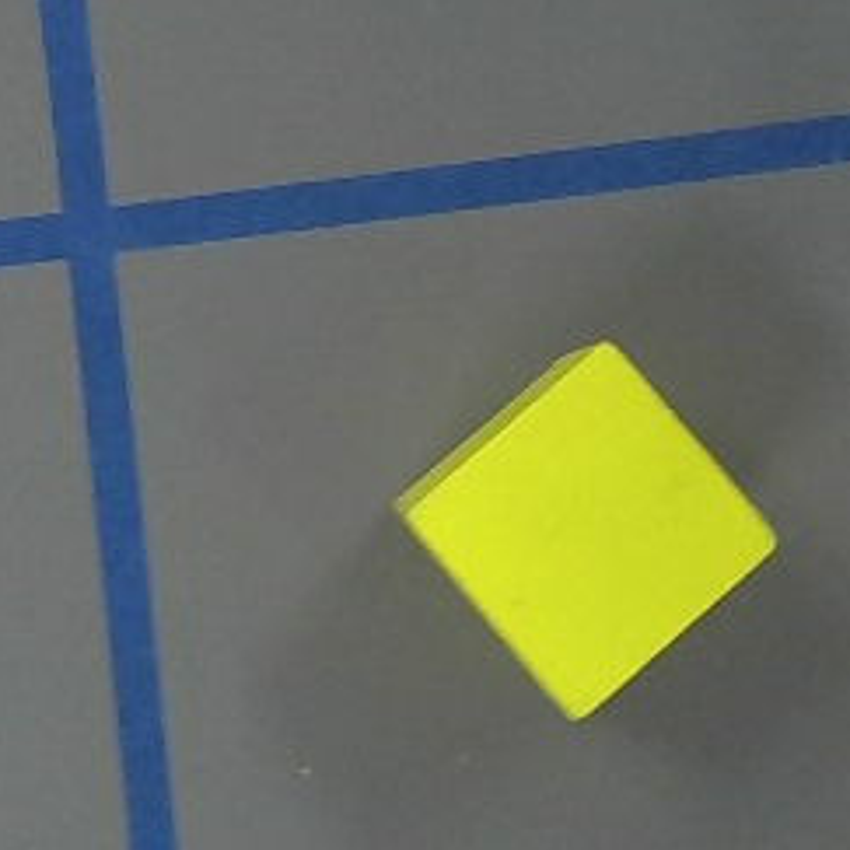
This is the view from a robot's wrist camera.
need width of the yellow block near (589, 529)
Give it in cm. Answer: 4.9 centimetres.
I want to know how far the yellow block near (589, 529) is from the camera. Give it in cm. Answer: 29.4 centimetres.
